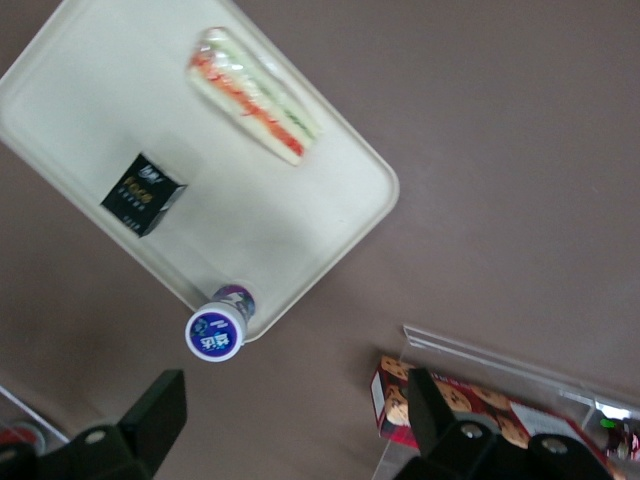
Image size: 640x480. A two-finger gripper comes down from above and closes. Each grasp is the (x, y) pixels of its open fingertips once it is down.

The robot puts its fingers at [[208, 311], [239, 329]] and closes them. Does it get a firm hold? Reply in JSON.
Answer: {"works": false, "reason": "too_narrow"}

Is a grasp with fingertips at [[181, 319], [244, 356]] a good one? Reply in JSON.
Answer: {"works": true}

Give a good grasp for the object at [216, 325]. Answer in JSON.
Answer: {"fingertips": [[191, 302], [253, 343]]}

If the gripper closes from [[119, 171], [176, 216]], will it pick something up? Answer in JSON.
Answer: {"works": true}

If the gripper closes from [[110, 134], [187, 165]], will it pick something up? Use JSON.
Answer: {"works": false, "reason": "slips"}

